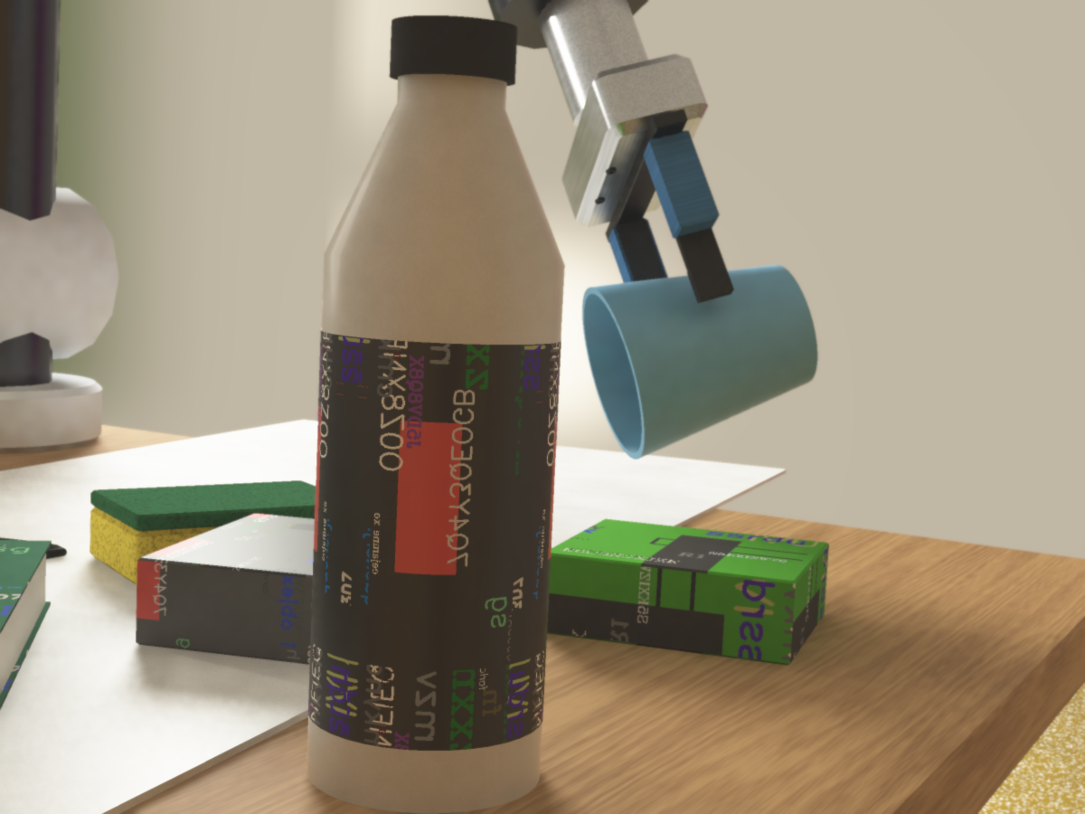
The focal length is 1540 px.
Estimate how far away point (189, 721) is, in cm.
40.9
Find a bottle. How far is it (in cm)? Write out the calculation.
Position in the image: (436, 446)
Endpoints: (318, 409), (557, 419)
Apparent size = √((557 − 318)² + (419 − 409)²) = 239 px
Actual size ≈ 5.6 cm
Distance from the camera = focal length × actual size / apparent size = 1540 × 5.6 / 239 = 36.1 cm
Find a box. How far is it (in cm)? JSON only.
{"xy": [688, 590], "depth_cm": 50.9}
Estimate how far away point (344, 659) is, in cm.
36.0
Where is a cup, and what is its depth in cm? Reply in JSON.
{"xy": [693, 353], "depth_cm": 66.1}
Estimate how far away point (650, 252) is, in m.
0.754
